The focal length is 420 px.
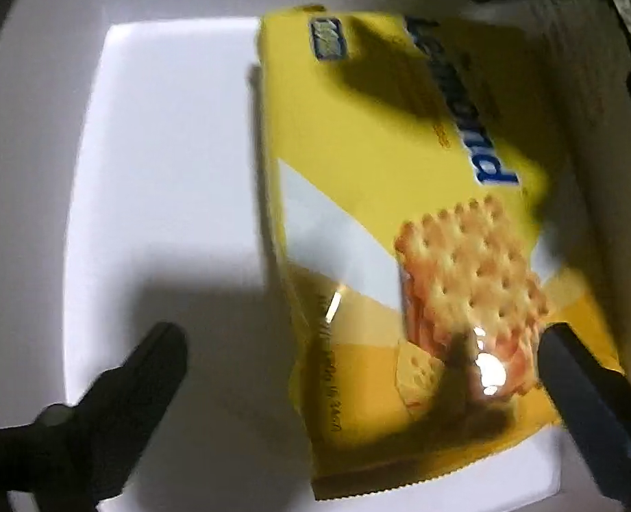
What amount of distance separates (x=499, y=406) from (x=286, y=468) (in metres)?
0.109

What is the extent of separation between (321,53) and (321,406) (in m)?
0.140

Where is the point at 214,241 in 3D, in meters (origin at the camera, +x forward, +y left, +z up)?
(0.214, 0.052, 0.007)

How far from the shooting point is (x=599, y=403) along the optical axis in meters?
0.065

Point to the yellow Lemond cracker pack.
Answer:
(419, 202)

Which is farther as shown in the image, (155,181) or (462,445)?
(155,181)

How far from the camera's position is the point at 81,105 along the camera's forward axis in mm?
222

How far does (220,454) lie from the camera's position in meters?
0.191

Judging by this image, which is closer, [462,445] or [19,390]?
[462,445]

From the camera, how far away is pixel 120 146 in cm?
22.0

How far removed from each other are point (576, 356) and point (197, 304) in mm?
173

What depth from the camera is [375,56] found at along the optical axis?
167 millimetres

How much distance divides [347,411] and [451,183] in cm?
9.4

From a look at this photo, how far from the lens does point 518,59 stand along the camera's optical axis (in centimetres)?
17.8

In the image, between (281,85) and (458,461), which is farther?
(281,85)

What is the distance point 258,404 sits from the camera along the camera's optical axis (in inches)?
7.81

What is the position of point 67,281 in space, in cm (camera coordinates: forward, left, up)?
(20.2, 13.6, -1.8)

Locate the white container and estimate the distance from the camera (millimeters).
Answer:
(22, 189), 180 millimeters

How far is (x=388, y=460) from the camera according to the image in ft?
0.443
